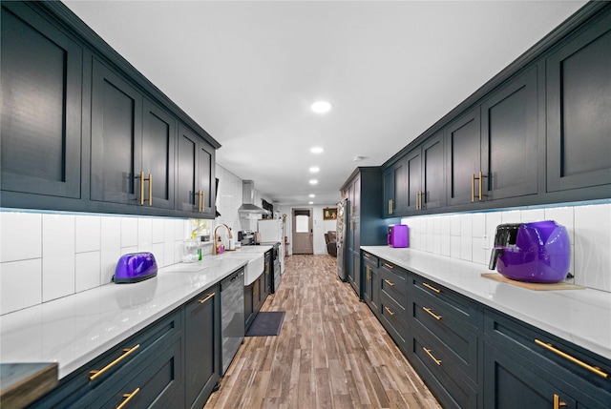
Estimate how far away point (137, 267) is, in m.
1.74
